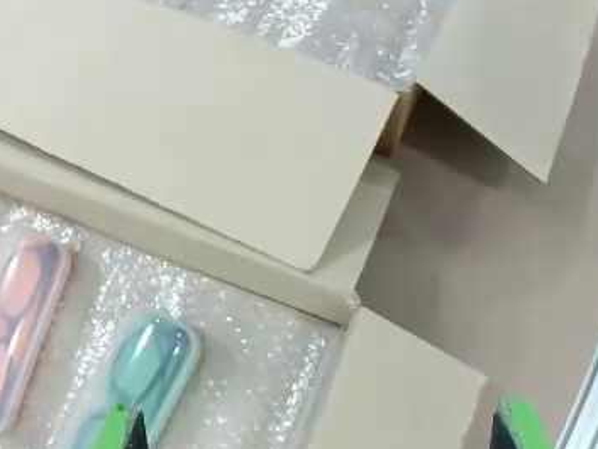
distance camera the surface at column 182, row 334
42.8cm
distance camera the surface at column 215, row 354
43.5cm
distance camera the surface at column 280, row 197
38.8cm
distance camera the surface at column 94, row 61
41.5cm
